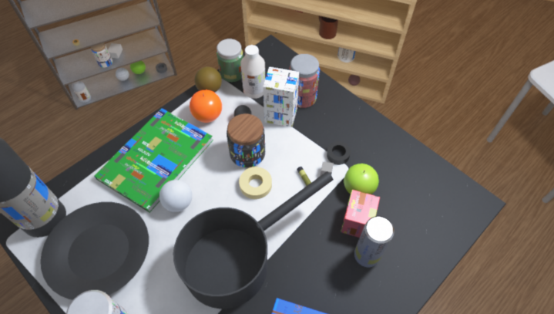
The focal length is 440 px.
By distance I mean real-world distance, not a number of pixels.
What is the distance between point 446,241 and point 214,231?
0.485 m

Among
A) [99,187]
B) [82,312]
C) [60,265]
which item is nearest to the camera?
[82,312]

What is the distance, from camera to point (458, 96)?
2.303m

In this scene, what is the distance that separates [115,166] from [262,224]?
0.383 m

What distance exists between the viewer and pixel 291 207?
2.718 feet

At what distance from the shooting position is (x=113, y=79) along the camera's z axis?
2.357 m

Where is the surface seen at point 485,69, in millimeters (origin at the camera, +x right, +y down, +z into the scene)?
(1164, -491, 2411)

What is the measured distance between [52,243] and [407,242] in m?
0.719

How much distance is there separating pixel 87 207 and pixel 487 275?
61.86 inches

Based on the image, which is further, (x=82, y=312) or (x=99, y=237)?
(x=99, y=237)

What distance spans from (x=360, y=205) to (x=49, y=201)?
61.2cm

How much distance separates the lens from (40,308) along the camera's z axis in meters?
1.715

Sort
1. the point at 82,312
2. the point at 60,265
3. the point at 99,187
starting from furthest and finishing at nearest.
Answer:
the point at 99,187 > the point at 60,265 > the point at 82,312

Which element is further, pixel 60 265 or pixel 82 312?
pixel 60 265

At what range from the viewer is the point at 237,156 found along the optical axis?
0.960m

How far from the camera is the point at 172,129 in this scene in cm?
103.7

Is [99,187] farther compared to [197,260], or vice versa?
[99,187]

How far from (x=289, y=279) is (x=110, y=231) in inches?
15.01

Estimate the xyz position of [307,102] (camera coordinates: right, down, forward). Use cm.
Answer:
(7.4, -13.4, 107.2)

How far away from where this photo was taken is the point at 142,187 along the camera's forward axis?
953 mm

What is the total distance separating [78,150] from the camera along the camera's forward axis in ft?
6.941

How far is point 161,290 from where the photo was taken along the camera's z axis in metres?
0.847

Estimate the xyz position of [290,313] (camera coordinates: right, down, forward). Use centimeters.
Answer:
(2.4, 26.6, 73.8)
